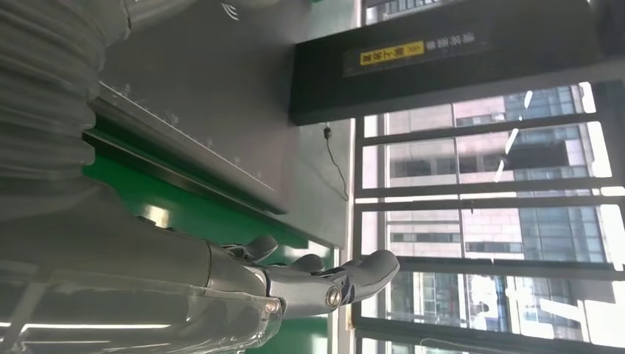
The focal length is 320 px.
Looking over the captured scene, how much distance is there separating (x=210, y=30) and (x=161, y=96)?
0.375 feet

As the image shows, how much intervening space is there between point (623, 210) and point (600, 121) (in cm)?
71.5

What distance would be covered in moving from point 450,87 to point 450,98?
18mm

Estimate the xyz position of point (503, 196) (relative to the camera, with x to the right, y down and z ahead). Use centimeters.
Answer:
(161.2, 12.7, 263.9)

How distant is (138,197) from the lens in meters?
0.321

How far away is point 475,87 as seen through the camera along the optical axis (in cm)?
40.8

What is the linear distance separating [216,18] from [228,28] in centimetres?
2.2

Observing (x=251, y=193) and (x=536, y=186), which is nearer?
(x=251, y=193)

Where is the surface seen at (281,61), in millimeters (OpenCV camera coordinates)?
(-46, -189, 499)

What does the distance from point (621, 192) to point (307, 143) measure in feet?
9.300

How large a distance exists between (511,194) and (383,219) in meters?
1.107

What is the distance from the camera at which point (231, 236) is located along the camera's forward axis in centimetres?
44.3

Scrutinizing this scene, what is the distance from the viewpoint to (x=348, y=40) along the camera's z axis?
19.81 inches

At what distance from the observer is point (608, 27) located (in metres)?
0.360

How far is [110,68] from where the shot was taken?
0.245m

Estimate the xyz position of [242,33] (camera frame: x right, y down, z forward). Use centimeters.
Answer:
(-8.9, -19.2, 41.0)

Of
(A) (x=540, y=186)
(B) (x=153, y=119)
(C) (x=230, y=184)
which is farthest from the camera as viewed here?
(A) (x=540, y=186)

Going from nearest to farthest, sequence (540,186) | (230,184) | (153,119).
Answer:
(153,119) → (230,184) → (540,186)

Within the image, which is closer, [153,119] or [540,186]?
[153,119]

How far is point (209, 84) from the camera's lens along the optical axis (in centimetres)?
34.6

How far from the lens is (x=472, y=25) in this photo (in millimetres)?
426

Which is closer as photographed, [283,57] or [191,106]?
[191,106]

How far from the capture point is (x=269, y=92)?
0.459m
